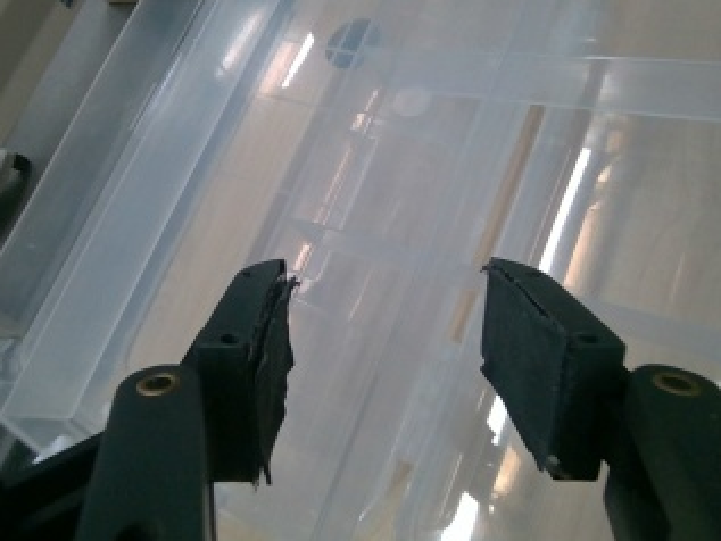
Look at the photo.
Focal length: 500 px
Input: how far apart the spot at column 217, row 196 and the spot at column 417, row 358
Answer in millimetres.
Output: 222 mm
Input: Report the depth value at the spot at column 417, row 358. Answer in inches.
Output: 12.1 in
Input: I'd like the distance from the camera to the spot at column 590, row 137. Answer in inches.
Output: 12.3 in
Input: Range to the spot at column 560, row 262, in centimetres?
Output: 29.5 cm
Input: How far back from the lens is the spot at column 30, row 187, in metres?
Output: 1.487 m
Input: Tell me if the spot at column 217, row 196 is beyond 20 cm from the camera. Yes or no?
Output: yes
